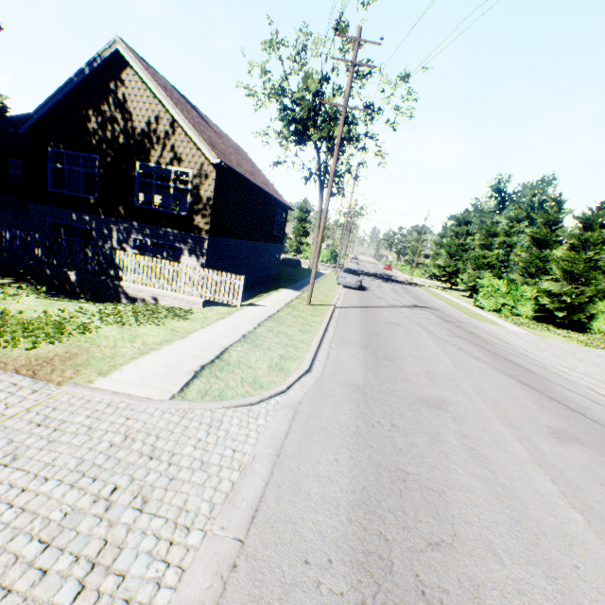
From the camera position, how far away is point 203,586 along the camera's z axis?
2.58 metres

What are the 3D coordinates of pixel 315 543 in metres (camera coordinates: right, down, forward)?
(0.13, 2.50, 3.14)

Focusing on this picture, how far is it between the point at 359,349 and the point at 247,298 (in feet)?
35.5

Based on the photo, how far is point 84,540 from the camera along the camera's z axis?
2.76 m

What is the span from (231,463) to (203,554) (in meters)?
1.18

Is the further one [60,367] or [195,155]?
[195,155]

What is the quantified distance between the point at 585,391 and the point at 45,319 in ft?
51.7

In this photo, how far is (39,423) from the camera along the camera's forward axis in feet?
13.5

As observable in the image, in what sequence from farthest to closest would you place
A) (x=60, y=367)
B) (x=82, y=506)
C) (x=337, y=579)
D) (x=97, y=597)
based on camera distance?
(x=60, y=367)
(x=82, y=506)
(x=337, y=579)
(x=97, y=597)

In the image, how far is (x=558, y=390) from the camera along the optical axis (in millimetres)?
9289

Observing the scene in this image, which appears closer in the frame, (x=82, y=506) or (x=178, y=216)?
(x=82, y=506)

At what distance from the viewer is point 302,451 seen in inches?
177

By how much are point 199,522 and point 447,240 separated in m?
48.8

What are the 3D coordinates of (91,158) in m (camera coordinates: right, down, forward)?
(-13.05, -8.91, 18.69)

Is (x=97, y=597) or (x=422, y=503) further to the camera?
(x=422, y=503)

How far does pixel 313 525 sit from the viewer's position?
334 cm

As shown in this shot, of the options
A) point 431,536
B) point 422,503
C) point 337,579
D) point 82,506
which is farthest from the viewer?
point 422,503

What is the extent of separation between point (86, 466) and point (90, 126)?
1720cm

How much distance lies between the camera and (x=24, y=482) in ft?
10.5

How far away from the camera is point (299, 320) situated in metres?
11.6

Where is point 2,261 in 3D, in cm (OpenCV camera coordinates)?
(-1368, -187, 1379)

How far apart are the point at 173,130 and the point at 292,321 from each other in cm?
1069

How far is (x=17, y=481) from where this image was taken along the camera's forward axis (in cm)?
320
